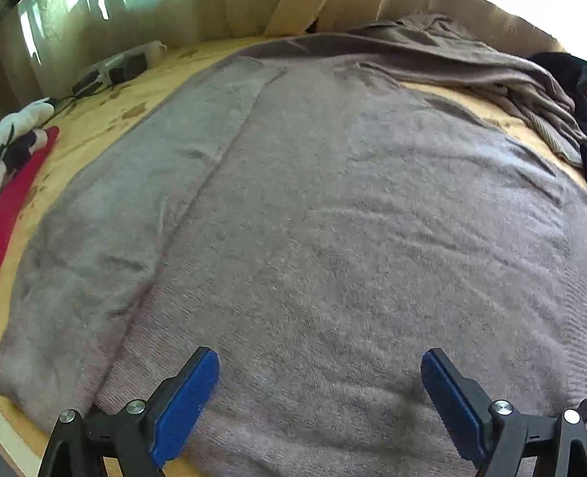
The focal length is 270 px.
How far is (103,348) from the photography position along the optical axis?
0.372 feet

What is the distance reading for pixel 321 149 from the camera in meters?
0.19

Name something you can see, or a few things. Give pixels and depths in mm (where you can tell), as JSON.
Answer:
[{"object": "power strip", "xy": [111, 67]}, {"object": "grey knit sweater", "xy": [359, 236], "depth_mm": 151}, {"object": "yellow-covered table", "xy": [106, 129], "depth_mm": 267}, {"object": "brown garment", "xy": [492, 76], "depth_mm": 258}]

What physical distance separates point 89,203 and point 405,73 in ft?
1.21

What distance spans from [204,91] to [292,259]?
0.23m

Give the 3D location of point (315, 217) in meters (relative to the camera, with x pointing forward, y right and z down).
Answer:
(0.159, 0.013, -0.012)

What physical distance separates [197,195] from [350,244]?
0.10 m

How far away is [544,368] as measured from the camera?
0.315 ft

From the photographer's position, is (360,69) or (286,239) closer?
(286,239)

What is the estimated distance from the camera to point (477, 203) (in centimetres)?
16.4

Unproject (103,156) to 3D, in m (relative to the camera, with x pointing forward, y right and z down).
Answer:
(0.226, -0.198, -0.092)

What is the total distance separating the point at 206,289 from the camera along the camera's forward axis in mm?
137

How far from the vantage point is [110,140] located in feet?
0.82

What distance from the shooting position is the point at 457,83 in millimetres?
277

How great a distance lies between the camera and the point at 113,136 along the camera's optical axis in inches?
10.00

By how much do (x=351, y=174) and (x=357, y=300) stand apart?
0.290 feet

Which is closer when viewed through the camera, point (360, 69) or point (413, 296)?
point (413, 296)

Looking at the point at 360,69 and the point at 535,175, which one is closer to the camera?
the point at 535,175
